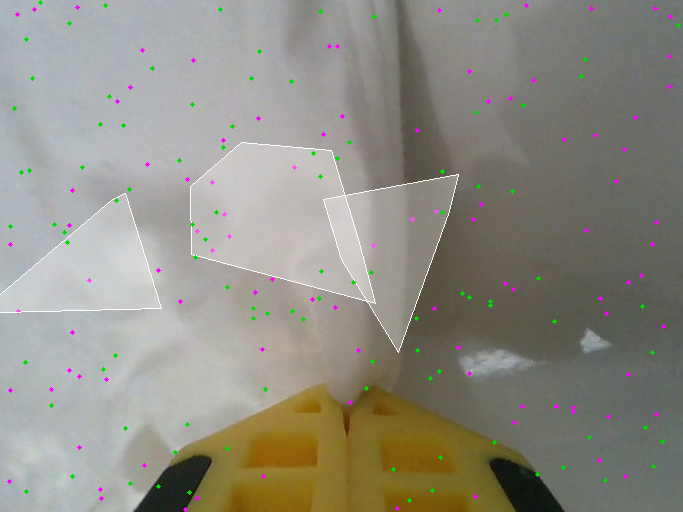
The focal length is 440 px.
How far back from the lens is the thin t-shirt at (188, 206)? 12.3 cm
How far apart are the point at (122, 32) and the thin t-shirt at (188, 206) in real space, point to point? 4.7 cm
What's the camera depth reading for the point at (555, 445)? 10.0 cm
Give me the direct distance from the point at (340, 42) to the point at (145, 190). 7.5 cm
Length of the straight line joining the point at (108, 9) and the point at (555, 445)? 15.2 cm
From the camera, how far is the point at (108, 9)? 11.2 cm
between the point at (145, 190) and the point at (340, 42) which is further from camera The point at (145, 190)
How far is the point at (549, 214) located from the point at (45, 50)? 14.3 cm
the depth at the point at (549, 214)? 8.3 cm
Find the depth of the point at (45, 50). 12.7 cm
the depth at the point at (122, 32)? 11.2 cm
